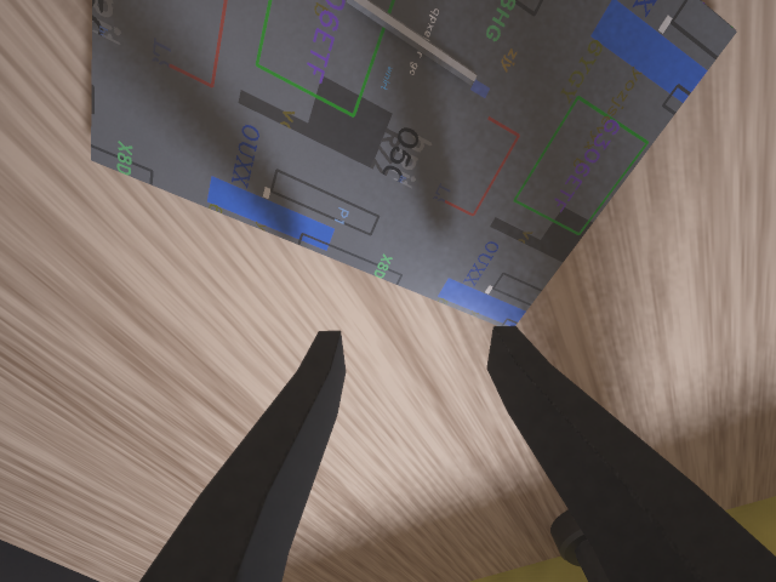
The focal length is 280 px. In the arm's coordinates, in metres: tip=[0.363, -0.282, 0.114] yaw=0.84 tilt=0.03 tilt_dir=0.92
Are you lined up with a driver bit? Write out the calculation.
Driver bit: pixel (414, 39)
Spot straight below the gripper: (405, 294)
Gap right in the image ~ 0.003 m
Gap up in the image ~ 0.117 m
Image right, in the arm's axes = (cos(yaw), sin(yaw)) = (cos(0.84), sin(0.84)) = (0.667, 0.745)
Image up, in the arm's axes = (-sin(yaw), cos(yaw)) = (-0.745, 0.667)
Move = gap right * image right + gap up * image up = 0.003 * (0.667, 0.745) + 0.117 * (-0.745, 0.667) = (-0.085, 0.080) m
Goal = tip + move = (0.363, -0.282) + (-0.085, 0.080) = (0.278, -0.202) m
Length of the move = sqrt((-0.085)**2 + 0.080**2) = 0.117 m
Lined up (within 0.02 m)? 0.117 >= 0.02, so no
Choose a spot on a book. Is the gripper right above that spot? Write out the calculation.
Book: pixel (399, 125)
Spot straight below the gripper: (405, 294)
Gap right in the image ~ -0.003 m
Gap up in the image ~ 0.089 m
Image right, in the arm's axes = (cos(yaw), sin(yaw)) = (cos(0.84), sin(0.84)) = (0.667, 0.745)
Image up, in the arm's axes = (-sin(yaw), cos(yaw)) = (-0.745, 0.667)
Move = gap right * image right + gap up * image up = -0.003 * (0.667, 0.745) + 0.089 * (-0.745, 0.667) = (-0.068, 0.057) m
Goal = tip + move = (0.363, -0.282) + (-0.068, 0.057) = (0.295, -0.225) m
Length of the move = sqrt((-0.068)**2 + 0.057**2) = 0.089 m
Lined up (within 0.02 m)? 0.089 >= 0.02, so no
